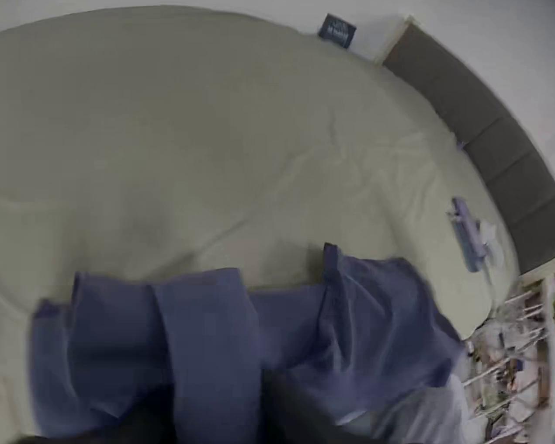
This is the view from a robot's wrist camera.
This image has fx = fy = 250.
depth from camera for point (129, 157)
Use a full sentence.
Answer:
The camera is separated from point (129, 157) by 22.5cm.
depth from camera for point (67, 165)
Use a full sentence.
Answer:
The camera is separated from point (67, 165) by 18.9cm.
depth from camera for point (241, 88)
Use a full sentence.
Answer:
The camera is separated from point (241, 88) by 37.4cm.
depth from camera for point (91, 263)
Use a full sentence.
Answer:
The camera is separated from point (91, 263) by 16.0cm.
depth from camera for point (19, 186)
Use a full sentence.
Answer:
The camera is separated from point (19, 186) by 15.4cm.
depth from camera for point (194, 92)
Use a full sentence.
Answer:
The camera is separated from point (194, 92) by 32.4cm.
